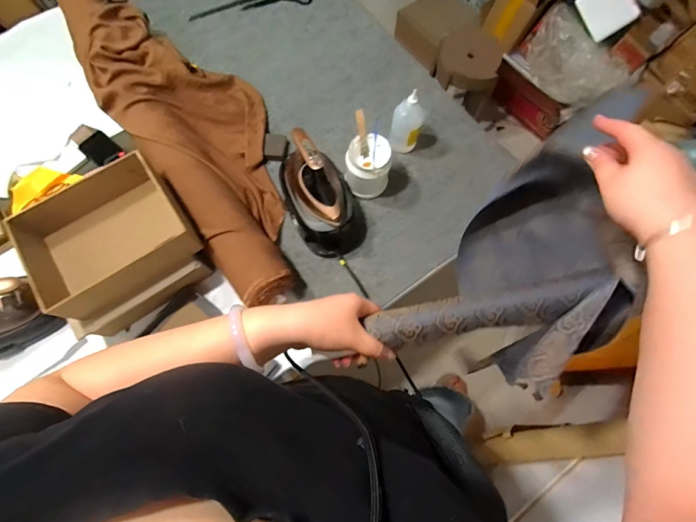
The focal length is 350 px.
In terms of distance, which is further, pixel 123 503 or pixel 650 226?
pixel 650 226

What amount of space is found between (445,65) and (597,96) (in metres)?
0.652

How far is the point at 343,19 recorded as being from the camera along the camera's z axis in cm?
113.5

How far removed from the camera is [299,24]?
44.46 inches

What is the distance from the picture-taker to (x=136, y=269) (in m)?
0.689

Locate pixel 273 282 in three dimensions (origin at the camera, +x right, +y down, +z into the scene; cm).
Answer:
(-16.0, 4.6, 75.1)

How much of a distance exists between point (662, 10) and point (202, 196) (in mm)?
1938

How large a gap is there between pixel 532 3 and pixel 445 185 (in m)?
1.121

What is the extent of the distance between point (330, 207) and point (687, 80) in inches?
55.49

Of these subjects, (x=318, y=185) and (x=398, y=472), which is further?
(x=318, y=185)

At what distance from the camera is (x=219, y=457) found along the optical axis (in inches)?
8.41

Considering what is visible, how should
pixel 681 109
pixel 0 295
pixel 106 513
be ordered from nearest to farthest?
pixel 106 513 < pixel 0 295 < pixel 681 109

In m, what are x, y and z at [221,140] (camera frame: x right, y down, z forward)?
(-0.347, -0.331, 0.959)

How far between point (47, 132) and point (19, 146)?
92mm

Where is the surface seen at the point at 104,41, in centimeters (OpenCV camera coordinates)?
(-64.8, -58.4, 93.1)

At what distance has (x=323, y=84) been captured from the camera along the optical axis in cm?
102.4

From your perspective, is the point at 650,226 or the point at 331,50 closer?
the point at 650,226

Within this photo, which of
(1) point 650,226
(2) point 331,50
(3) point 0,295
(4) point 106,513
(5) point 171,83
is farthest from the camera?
(2) point 331,50

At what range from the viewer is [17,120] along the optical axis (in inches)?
42.35

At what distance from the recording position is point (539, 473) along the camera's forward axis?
1072mm

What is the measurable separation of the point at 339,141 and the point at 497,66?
0.906 metres

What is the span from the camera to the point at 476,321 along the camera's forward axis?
42.3cm

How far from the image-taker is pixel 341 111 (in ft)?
3.318
